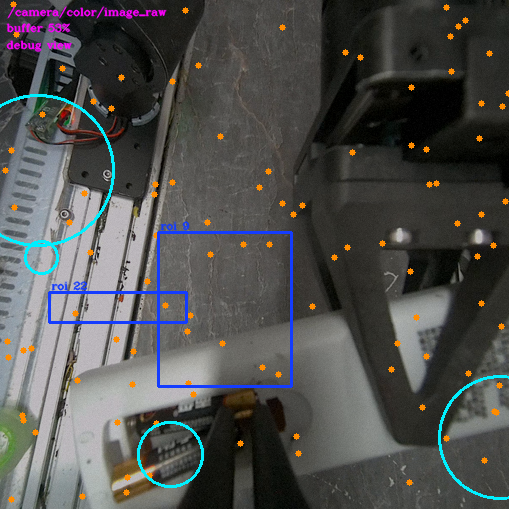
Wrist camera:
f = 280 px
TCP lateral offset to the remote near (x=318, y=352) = Right by 2.6 cm.
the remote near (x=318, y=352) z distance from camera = 9.7 cm.
